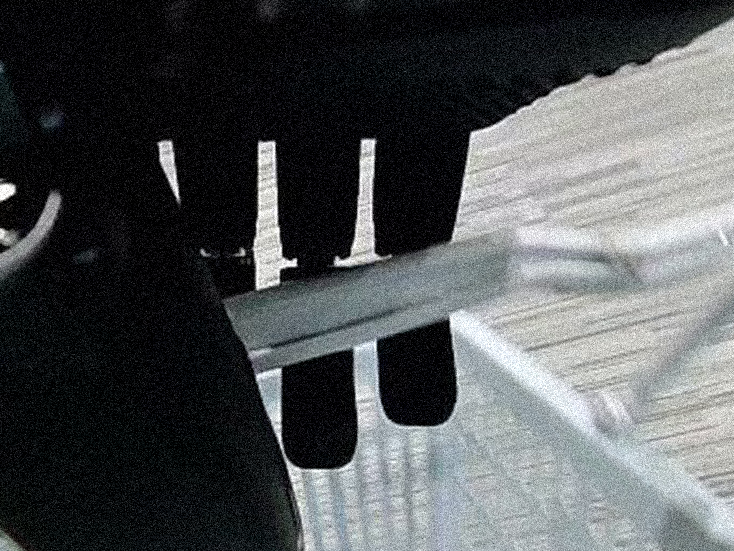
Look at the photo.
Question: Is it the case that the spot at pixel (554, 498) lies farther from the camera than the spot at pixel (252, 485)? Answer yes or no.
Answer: Yes

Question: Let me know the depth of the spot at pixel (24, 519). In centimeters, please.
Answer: ~6.7 cm

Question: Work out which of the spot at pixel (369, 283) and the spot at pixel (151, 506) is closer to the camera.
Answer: The spot at pixel (151, 506)

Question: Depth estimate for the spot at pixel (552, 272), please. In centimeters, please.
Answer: ~12.7 cm

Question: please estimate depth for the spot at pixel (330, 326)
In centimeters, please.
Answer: ~10.5 cm

